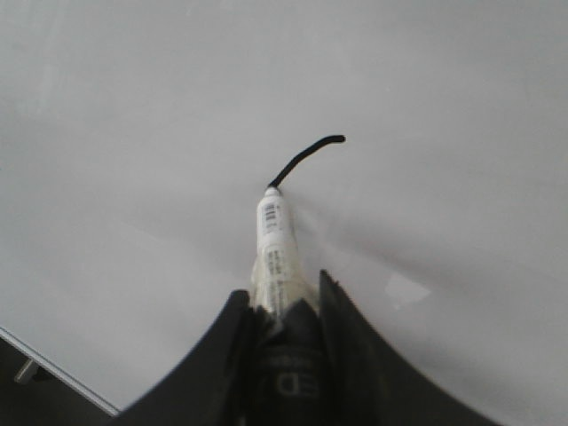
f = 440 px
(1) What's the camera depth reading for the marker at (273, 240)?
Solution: Roughly 14 centimeters.
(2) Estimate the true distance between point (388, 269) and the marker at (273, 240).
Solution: Just about 9 centimeters.
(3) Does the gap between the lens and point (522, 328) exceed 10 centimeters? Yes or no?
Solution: Yes
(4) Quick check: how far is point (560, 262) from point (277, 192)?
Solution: Around 12 centimeters.
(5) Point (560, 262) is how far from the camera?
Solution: The camera is 18 centimeters from point (560, 262).
